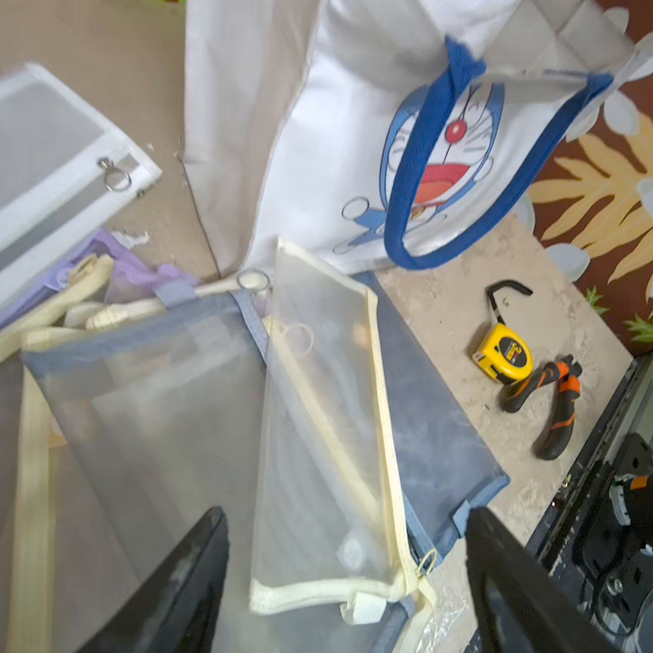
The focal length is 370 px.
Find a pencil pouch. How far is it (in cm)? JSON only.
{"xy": [320, 424], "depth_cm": 25.5}
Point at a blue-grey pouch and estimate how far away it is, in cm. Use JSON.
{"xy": [433, 435], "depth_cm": 32.6}
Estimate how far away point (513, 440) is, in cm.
36.6
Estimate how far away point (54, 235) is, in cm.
24.1
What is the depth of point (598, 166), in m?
0.549
